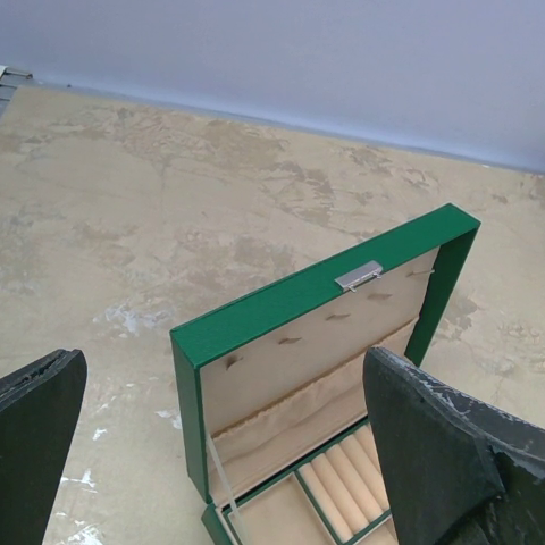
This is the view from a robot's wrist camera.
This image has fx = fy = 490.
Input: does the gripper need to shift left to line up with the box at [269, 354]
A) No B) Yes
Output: A
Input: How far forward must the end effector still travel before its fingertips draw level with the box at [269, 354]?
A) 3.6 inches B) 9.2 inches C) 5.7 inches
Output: A
